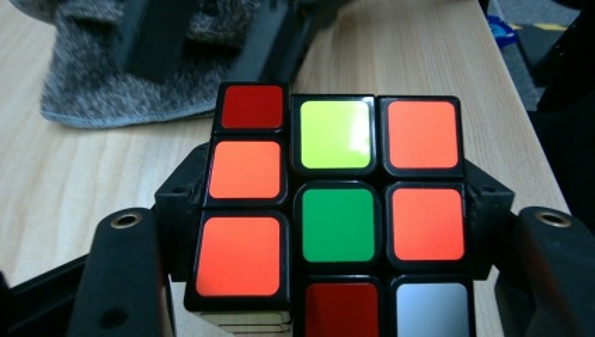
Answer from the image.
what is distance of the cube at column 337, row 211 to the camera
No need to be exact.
Looks like 0.07 metres.
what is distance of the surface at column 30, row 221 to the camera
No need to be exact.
Looks like 0.15 metres.
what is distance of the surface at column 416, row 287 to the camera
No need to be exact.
Looks like 0.06 metres.
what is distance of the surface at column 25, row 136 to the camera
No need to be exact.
Looks like 0.17 metres.
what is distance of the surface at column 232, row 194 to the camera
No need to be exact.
Looks like 0.07 metres.
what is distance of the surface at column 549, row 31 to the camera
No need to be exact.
Looks like 1.19 metres.
